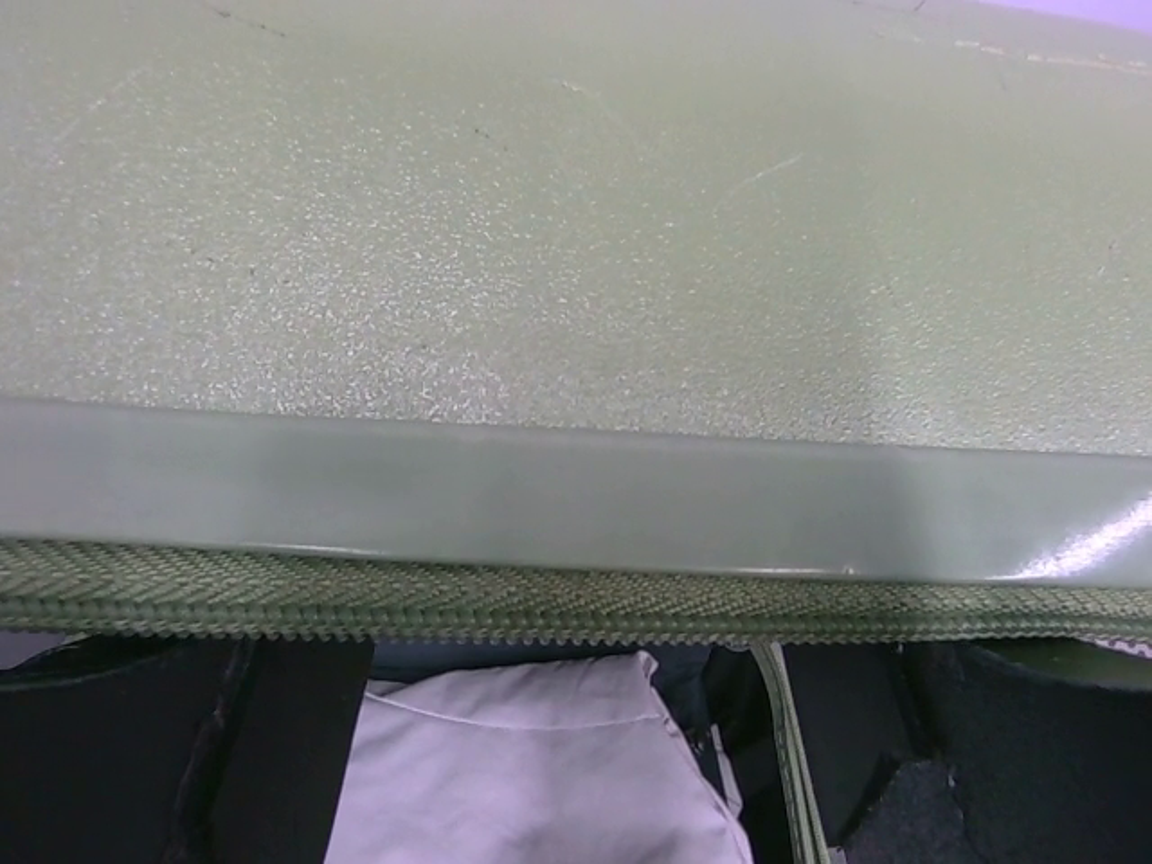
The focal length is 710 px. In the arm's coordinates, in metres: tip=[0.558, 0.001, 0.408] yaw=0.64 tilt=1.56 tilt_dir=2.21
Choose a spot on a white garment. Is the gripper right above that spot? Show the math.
White garment: pixel (542, 764)
Going straight down, the gripper lands at: (519, 789)
Offset right in the image ≈ 0.011 m
Offset up in the image ≈ 0.012 m
Image right, in the arm's axes = (cos(yaw), sin(yaw)) = (cos(0.64), sin(0.64)) = (0.802, 0.597)
Image up, in the arm's axes = (-sin(yaw), cos(yaw)) = (-0.597, 0.802)
Move = offset right * image right + offset up * image up = 0.011 * (0.802, 0.597) + 0.012 * (-0.597, 0.802) = (0.002, 0.016) m
Target = tip + move = (0.558, 0.001) + (0.002, 0.016) = (0.560, 0.017) m
Distance to move = sqrt(0.002^2 + 0.016^2) = 0.016 m
Lined up (within 0.02 m)? 0.016 < 0.02, so yes
